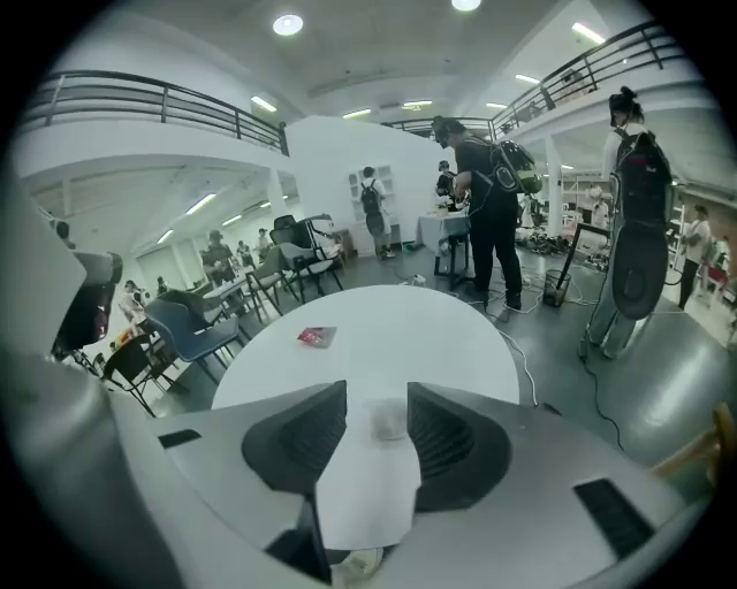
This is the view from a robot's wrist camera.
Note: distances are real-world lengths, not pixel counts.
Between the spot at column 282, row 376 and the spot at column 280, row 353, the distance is 0.2 ft.
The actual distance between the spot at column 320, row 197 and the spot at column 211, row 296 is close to 10.8 ft.
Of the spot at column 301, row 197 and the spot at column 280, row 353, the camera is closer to the spot at column 280, row 353.
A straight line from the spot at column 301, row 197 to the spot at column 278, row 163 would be 3.3 ft long.
